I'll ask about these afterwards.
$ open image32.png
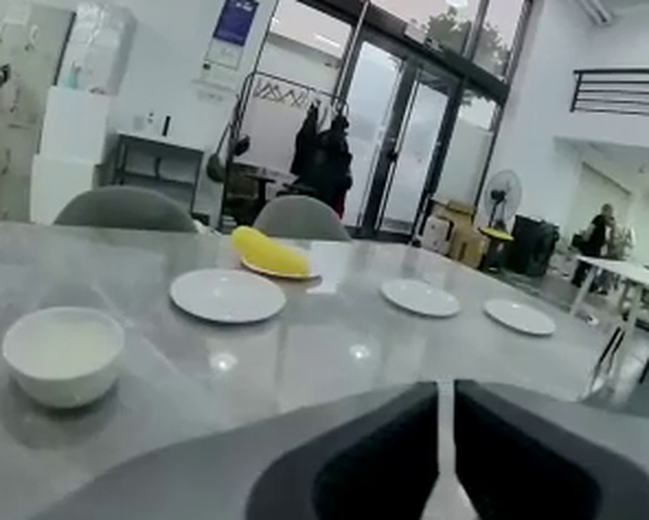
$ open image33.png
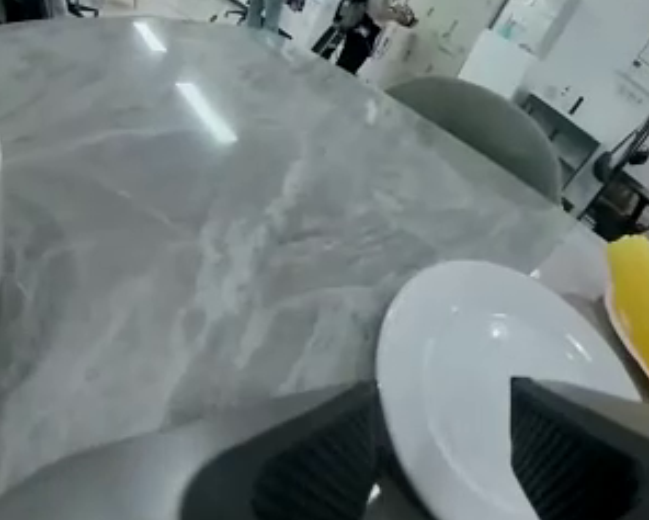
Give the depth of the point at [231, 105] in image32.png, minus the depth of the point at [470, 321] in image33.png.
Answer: 9.3ft
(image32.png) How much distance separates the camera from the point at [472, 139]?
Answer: around 14.1ft
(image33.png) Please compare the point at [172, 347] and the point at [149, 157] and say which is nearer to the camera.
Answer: the point at [172, 347]
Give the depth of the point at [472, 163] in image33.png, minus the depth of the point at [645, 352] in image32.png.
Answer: -6.3ft
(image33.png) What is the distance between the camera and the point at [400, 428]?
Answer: around 0.3ft
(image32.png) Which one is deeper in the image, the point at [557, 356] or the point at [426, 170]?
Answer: the point at [426, 170]
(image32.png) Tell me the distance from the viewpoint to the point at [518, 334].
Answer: around 1.7ft
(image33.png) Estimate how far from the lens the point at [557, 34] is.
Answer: around 6.0ft
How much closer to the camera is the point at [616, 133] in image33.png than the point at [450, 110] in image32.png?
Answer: 7.3ft
